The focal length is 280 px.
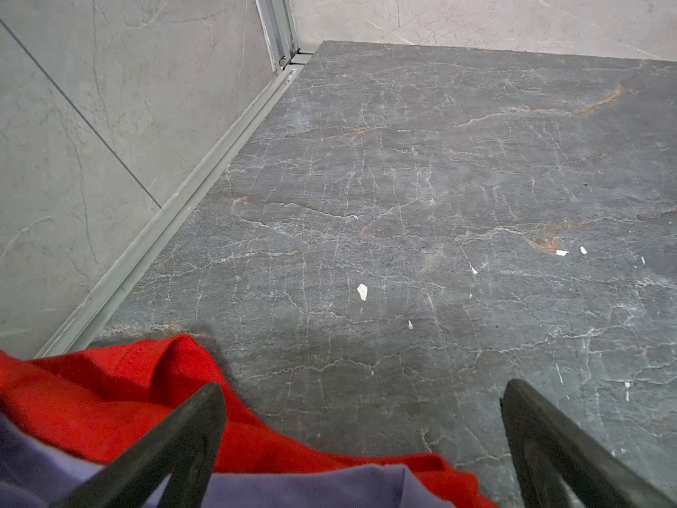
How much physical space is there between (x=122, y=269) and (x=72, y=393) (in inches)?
6.64

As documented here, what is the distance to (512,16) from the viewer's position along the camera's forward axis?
30.8 centimetres

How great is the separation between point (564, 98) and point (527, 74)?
0.170 ft

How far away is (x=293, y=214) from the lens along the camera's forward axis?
21.8 centimetres

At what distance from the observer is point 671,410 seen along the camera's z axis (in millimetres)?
121

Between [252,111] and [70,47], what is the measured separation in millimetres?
150

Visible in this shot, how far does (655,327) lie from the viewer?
139 millimetres

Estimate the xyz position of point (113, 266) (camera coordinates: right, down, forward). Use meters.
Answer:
(-0.202, 0.010, 0.280)

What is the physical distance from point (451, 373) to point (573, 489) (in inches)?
3.28

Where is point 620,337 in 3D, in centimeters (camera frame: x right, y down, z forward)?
(15.2, 4.2, 14.0)

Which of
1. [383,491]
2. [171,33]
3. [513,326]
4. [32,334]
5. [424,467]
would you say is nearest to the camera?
[383,491]

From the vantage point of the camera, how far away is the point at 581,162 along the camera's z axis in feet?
0.68

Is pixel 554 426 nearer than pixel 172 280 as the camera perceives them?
Yes

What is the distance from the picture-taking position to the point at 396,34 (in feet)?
1.21

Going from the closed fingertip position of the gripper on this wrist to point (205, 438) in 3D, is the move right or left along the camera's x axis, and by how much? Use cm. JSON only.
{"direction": "left", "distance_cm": 4.8}

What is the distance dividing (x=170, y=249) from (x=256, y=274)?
0.07m

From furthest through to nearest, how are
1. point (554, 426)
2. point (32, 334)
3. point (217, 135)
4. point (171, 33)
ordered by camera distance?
point (217, 135) → point (171, 33) → point (32, 334) → point (554, 426)

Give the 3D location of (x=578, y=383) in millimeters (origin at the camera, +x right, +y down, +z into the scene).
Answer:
(120, 60, 133)

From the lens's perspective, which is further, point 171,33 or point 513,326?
point 171,33

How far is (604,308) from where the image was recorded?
148 mm

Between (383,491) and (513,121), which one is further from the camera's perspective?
(513,121)

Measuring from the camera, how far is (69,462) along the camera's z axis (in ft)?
0.39

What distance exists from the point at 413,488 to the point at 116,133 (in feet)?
1.04

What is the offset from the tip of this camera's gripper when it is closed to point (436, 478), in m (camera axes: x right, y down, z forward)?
(0.028, 0.031, 0.010)

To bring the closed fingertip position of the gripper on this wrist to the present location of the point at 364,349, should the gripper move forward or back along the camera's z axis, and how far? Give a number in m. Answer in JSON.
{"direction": "forward", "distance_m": 0.062}

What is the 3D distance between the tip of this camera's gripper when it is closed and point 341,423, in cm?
5.5

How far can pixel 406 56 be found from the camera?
0.33 metres
